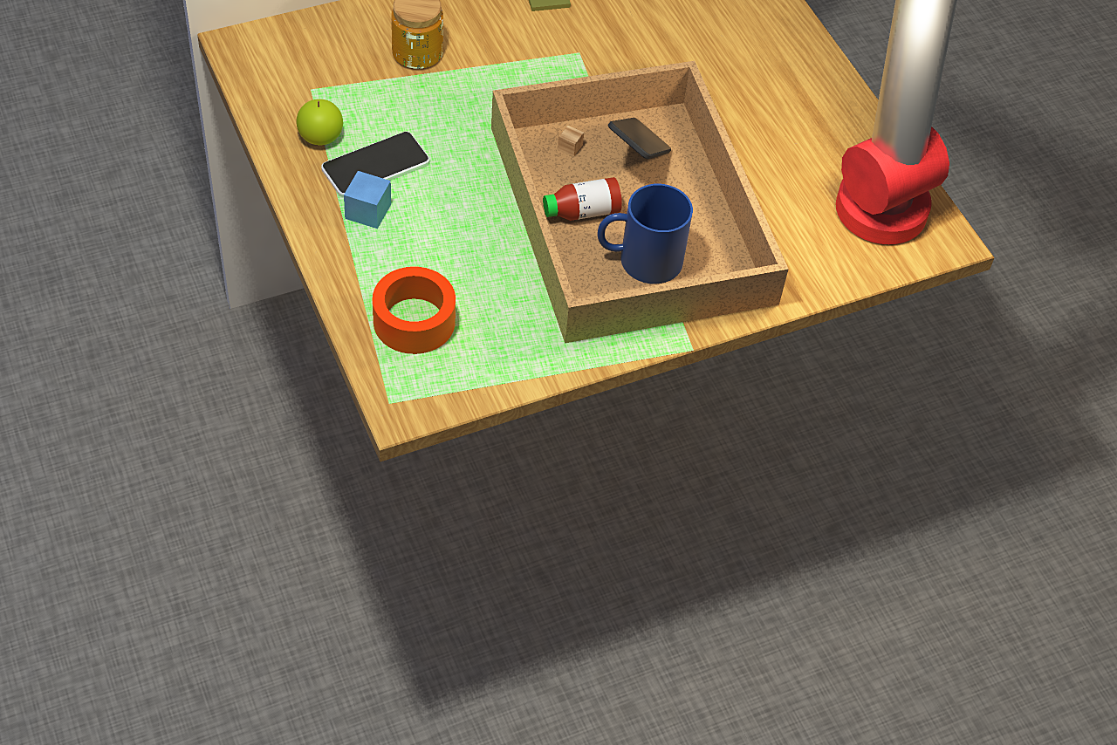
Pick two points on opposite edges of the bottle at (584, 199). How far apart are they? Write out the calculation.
Real size: about 10.7 cm
Endpoints: (544, 206), (621, 193)
Size in the image = sqrt((621 - 544)^2 + (206 - 193)^2) = 78 px
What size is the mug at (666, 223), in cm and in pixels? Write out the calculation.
Real size: about 12.4 cm
Endpoints: (622, 264), (690, 201)
Size in the image = sqrt((690 - 622)^2 + (264 - 201)^2) = 93 px
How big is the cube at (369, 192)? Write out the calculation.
Real size: about 6.5 cm
Endpoints: (360, 222), (374, 176)
Size in the image = sqrt((374 - 360)^2 + (222 - 176)^2) = 48 px
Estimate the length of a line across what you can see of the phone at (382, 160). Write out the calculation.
Real size: about 14.2 cm
Endpoints: (329, 181), (421, 146)
Size in the image = sqrt((421 - 329)^2 + (181 - 146)^2) = 98 px
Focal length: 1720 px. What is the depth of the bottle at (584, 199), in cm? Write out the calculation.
Distance from the camera = focal length * real size / size in the image = 1720 * 10.7 / 78 = 235.9 cm
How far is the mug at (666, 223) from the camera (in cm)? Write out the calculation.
Distance from the camera = focal length * real size / size in the image = 1720 * 12.4 / 93 = 229.3 cm
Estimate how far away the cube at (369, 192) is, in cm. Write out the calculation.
Distance from the camera = focal length * real size / size in the image = 1720 * 6.5 / 48 = 232.9 cm
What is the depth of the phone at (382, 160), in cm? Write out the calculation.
Distance from the camera = focal length * real size / size in the image = 1720 * 14.2 / 98 = 249.2 cm
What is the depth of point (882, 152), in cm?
230.5
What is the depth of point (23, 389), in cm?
294.8
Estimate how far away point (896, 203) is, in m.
2.336
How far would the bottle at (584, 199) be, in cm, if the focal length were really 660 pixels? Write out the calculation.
Distance from the camera = focal length * real size / size in the image = 660 * 10.7 / 78 = 90.5 cm
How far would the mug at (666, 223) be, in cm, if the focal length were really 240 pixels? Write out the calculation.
Distance from the camera = focal length * real size / size in the image = 240 * 12.4 / 93 = 32.0 cm
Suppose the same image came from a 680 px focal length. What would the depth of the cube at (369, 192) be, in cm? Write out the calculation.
Distance from the camera = focal length * real size / size in the image = 680 * 6.5 / 48 = 92.1 cm
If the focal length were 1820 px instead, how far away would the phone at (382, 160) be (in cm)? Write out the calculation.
Distance from the camera = focal length * real size / size in the image = 1820 * 14.2 / 98 = 263.7 cm
